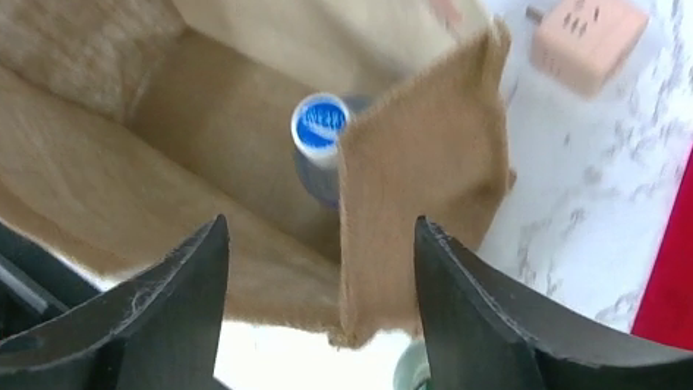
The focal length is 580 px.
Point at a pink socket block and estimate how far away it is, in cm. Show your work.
Pixel: (582, 43)
Endpoints: (549, 13), (625, 60)
Apparent size = sqrt((625 - 549)^2 + (60 - 13)^2) = 89 px
True size ≈ 6.1 cm
Depth = focal length * true size / apparent size = 580 * 6.1 / 89 = 39.8 cm
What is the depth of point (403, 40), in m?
0.279
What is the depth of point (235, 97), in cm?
51.8
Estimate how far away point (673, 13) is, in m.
0.434
